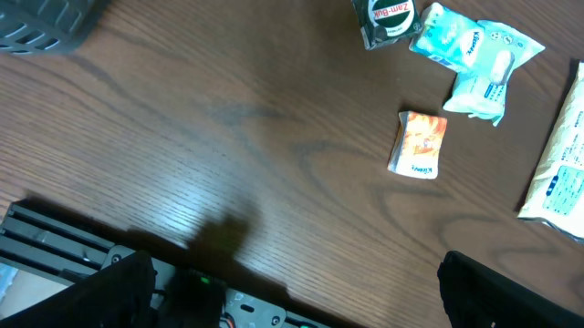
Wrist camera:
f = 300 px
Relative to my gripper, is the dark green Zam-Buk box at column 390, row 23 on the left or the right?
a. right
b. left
a.
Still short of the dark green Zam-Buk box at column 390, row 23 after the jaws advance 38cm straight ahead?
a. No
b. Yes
a.
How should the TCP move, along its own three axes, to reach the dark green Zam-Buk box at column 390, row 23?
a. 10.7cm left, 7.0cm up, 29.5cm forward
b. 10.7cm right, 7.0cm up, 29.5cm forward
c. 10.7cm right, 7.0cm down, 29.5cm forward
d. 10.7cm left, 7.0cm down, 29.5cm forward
b.
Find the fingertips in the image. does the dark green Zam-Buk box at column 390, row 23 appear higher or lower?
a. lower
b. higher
b.
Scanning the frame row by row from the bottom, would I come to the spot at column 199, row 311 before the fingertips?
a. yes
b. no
a.
